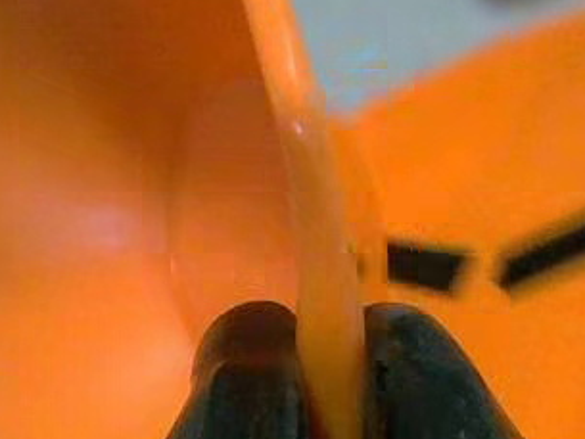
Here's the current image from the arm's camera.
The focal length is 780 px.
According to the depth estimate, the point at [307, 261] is 78 mm from the camera.
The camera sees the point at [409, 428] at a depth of 67 mm.
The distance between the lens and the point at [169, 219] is 213 mm.
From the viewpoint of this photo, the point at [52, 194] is 219 mm away.
